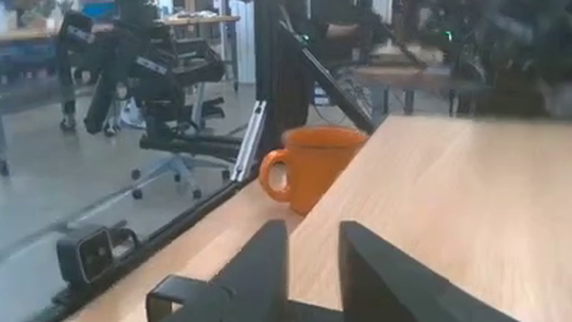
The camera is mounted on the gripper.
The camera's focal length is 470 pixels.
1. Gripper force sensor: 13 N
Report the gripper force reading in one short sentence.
The gripper force reading is 13 N.
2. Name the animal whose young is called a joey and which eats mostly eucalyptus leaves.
The koala
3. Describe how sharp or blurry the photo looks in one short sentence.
The photo looks somewhat soft and blurry.
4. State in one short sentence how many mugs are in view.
There is one mug in view.
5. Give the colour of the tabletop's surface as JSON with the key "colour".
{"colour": "light brown"}
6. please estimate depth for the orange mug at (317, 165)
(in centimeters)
58 cm.
